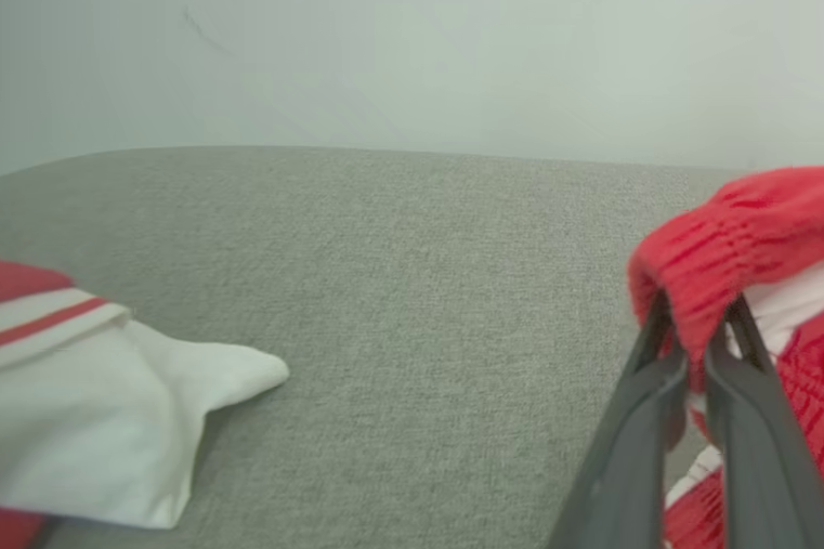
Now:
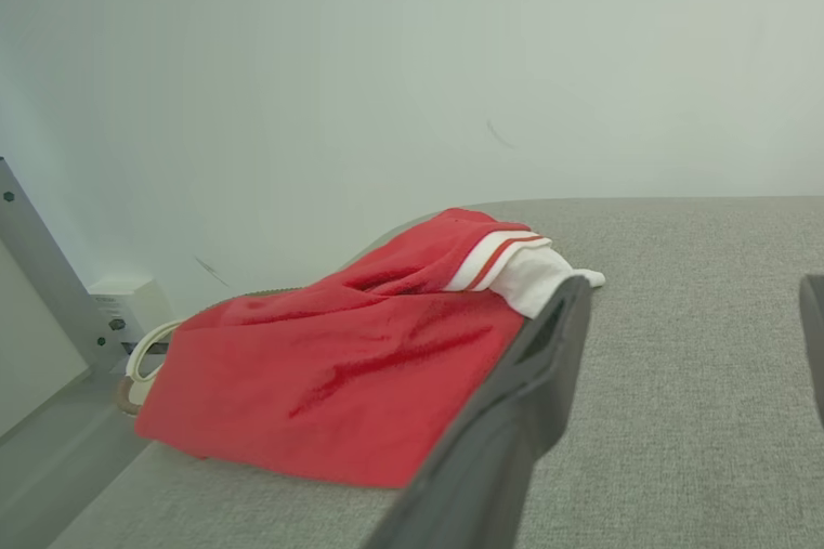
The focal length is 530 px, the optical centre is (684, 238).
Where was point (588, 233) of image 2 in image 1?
[298, 235]
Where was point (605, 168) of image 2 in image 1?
[387, 97]
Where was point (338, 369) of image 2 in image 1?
out of view
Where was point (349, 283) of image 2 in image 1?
out of view
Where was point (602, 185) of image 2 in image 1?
[383, 122]
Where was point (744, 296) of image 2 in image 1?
[582, 407]
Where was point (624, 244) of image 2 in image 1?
[363, 266]
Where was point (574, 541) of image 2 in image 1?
out of view
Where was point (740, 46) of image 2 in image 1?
out of view
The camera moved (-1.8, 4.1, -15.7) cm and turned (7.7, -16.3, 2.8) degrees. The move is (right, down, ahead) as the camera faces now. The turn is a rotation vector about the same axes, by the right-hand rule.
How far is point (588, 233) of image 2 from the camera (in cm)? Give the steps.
Match in image 1: (298, 235)
Lens distortion: small
With the camera's turn undone = (298, 235) rotated by (-7.7, 16.3, -2.8) degrees = (493, 315)
Parallax in x = 493 - 588 = -95 px
Pixels from centre = 493 - 684 = -191 px
Depth = (focal length · move right - pixels from centre · move ahead) / parallax = (530 · (-1.8) - (-191) · (-15.7)) / (-95) = (-954 - 2998.7) / (-95) = -3952.7 / (-95) = 41.6 cm
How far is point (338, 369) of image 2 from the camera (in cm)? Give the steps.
Match in image 1: out of view, so can't triangulate
Depth ≈ 22.6 cm
